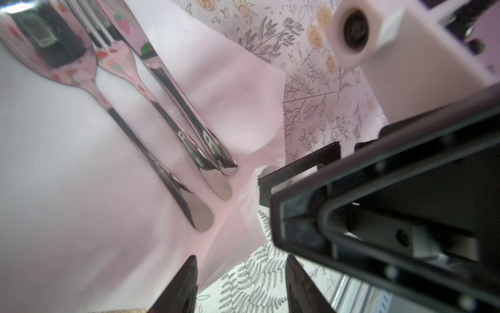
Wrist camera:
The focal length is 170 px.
**Question:** In a 180-degree rotated copy of this photo, is the gripper to the right of the fork seen at (115, 58)?
**Answer:** no

**Question:** Nudging the white paper napkin seen at (99, 238) so it sits nearer the image's vertical centre line means moving it which way, right or left?
**Answer:** right

